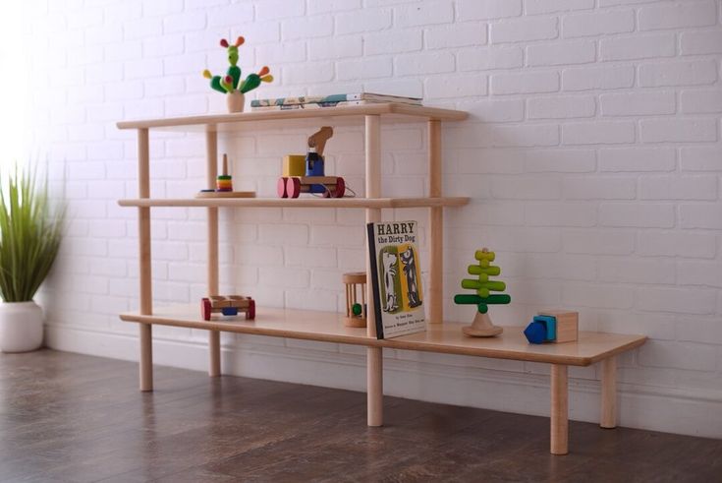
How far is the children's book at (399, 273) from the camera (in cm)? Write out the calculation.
Edge pixels: (390, 221), (401, 336)
True size ≈ 35.9 cm
Size in the image = sqrt((401 - 390)^2 + (336 - 221)^2) = 116 px
Focal length ≈ 990 px
Depth = focal length * true size / size in the image = 990 * 35.9 / 116 = 306.4 cm
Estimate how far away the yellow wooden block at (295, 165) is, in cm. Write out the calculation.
Edge pixels: (282, 165), (305, 165)
True size ≈ 8.1 cm
Size in the image = 305 - 282 = 23 px
Depth = focal length * true size / size in the image = 990 * 8.1 / 23 = 348.7 cm
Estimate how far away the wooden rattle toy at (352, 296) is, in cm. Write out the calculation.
Edge pixels: (354, 272), (354, 327)
True size ≈ 18.5 cm
Size in the image = 327 - 272 = 55 px
Depth = focal length * true size / size in the image = 990 * 18.5 / 55 = 333.0 cm
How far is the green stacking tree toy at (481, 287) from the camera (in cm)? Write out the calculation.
Edge pixels: (475, 251), (500, 333)
True size ≈ 27.0 cm
Size in the image = sqrt((500 - 475)^2 + (333 - 251)^2) = 86 px
Depth = focal length * true size / size in the image = 990 * 27.0 / 86 = 310.8 cm
